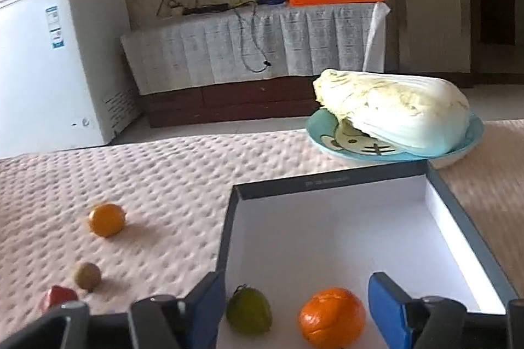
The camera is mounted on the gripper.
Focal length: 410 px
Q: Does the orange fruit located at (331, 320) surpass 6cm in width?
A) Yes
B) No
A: B) No
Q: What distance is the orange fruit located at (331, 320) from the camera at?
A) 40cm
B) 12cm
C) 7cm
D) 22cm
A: D) 22cm
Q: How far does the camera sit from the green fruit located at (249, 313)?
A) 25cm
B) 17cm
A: A) 25cm
